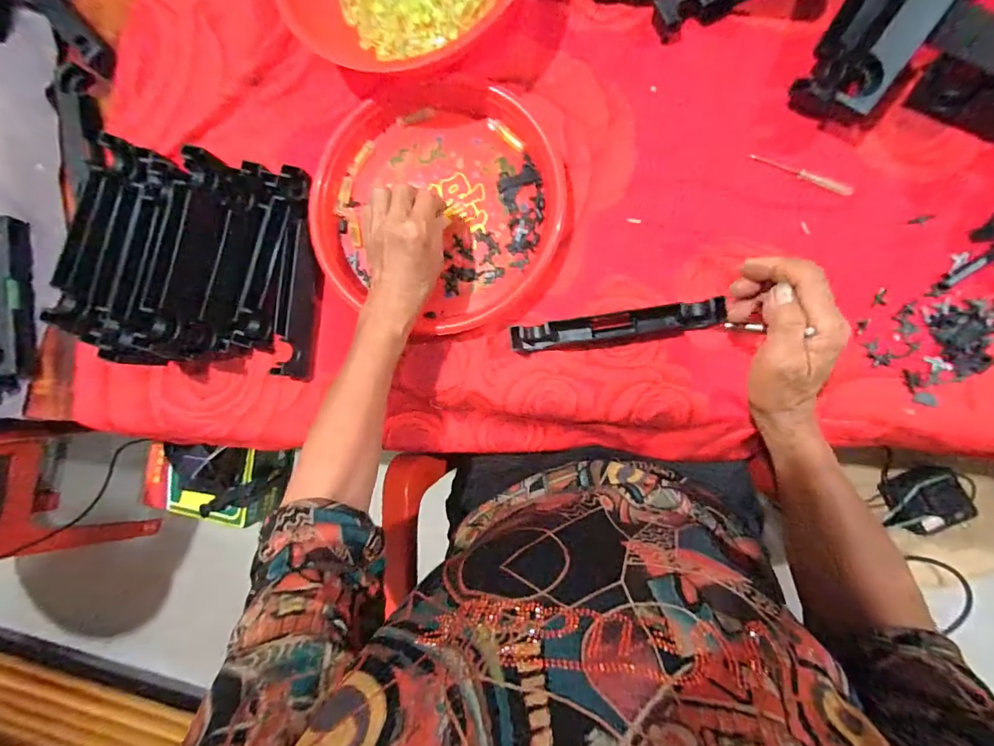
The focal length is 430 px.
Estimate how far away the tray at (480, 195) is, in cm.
43.8
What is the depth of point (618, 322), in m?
0.397
